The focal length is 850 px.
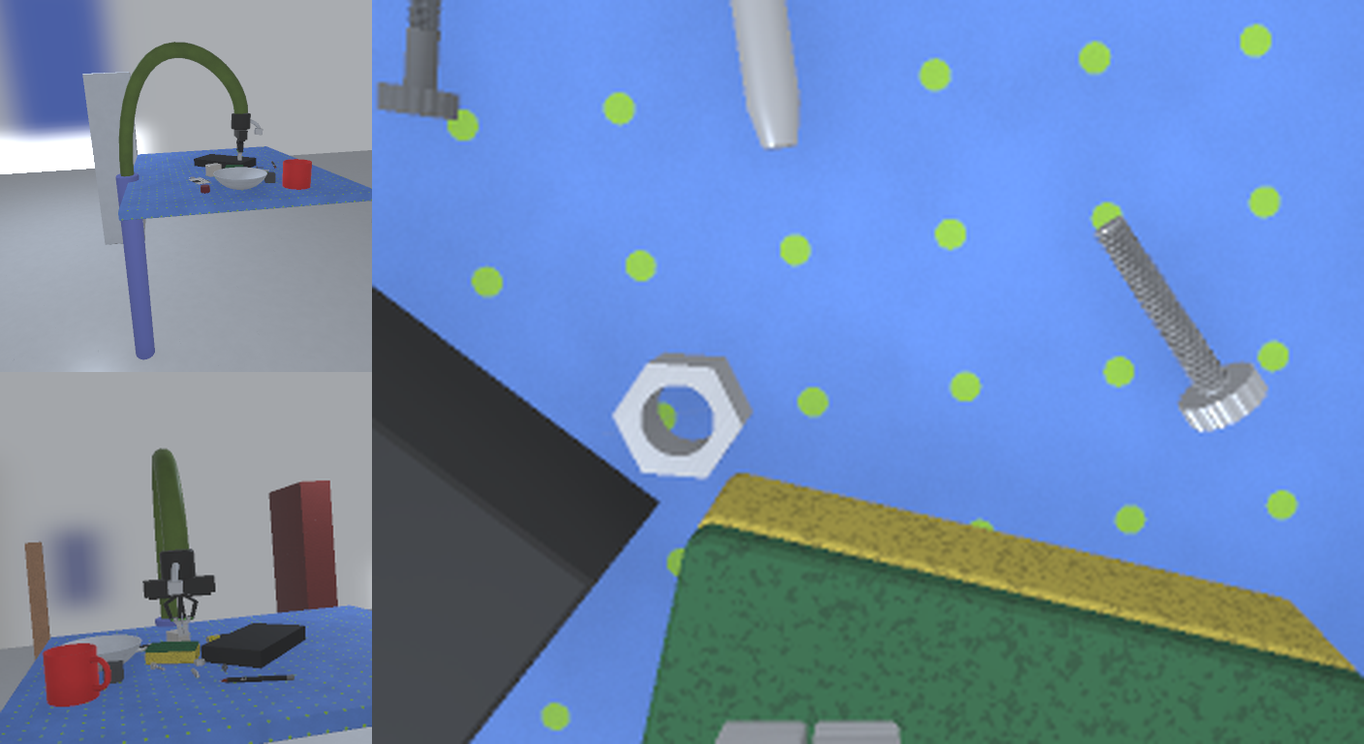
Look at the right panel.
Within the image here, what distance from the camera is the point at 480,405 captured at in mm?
145

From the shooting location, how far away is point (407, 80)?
0.139 meters

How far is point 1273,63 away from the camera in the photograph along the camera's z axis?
0.140 m

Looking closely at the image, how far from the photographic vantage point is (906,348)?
0.153m

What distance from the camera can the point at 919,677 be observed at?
131 mm

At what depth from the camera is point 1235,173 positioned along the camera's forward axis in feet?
0.471

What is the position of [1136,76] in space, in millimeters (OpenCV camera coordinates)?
(46, -51, 141)

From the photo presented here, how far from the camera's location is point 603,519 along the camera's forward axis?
14.2cm

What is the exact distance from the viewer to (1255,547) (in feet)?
0.516

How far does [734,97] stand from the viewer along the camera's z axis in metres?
0.145
